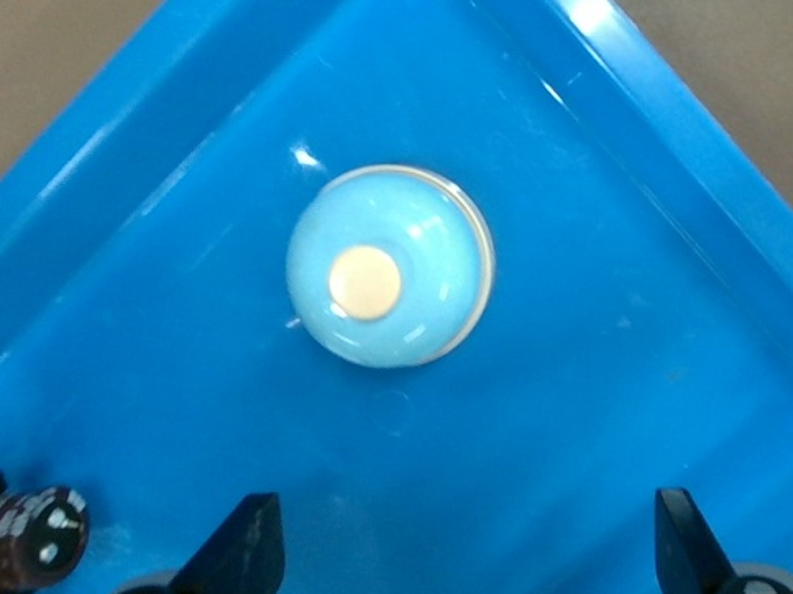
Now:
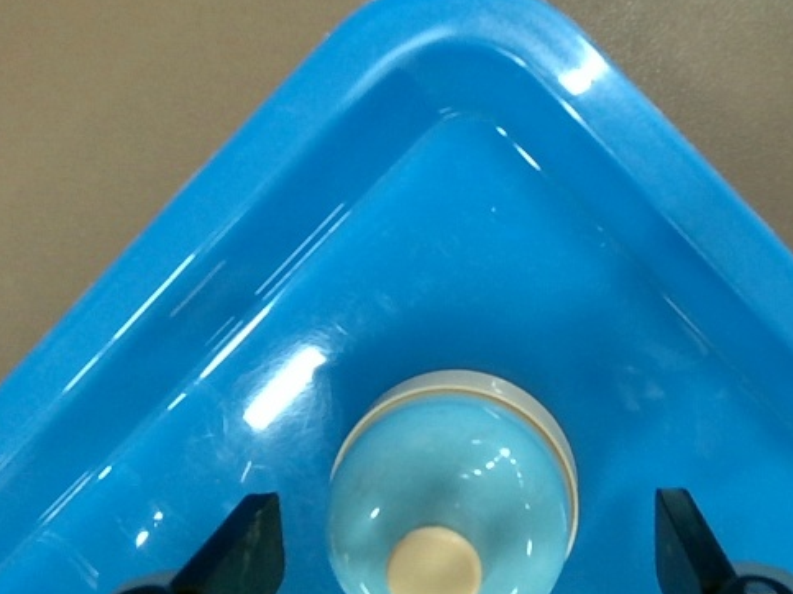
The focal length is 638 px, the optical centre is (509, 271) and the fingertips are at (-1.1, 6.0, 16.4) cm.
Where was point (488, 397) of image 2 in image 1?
[443, 188]
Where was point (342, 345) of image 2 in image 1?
[316, 139]
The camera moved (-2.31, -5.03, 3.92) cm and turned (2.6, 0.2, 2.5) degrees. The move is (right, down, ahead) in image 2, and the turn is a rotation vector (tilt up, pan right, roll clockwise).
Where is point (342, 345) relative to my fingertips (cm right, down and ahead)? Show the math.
Match in image 1: (316, 139)
Lens distortion: small
With the camera's turn undone = (316, 139) rotated by (-2.6, -0.2, -2.5) degrees = (310, 177)
Parallax in y = 177 - 345 = -168 px
Pixels from centre = 177 - 271 = -94 px
Depth = (focal length · move down - pixels from centre · move ahead) / parallax = (638 · (-5.03) - (-94) · 3.92) / (-168) = (-3209.14 - (-368.48)) / (-168) = -2840.66 / (-168) = 16.9 cm
Right of the camera = (x - centre x) · depth / focal length = (342 - 509) · 16.9 / 638 = -4.4 cm
Down from the camera = (y - centre y) · depth / focal length = (345 - 271) · 16.9 / 638 = 2.0 cm
Offset = (right, down, depth) - fingertips = (-4.4, 2.0, 16.9) - (-1.1, 6.0, 16.4) = (-3.3, -4.0, 0.5) cm
Between the fingers? no
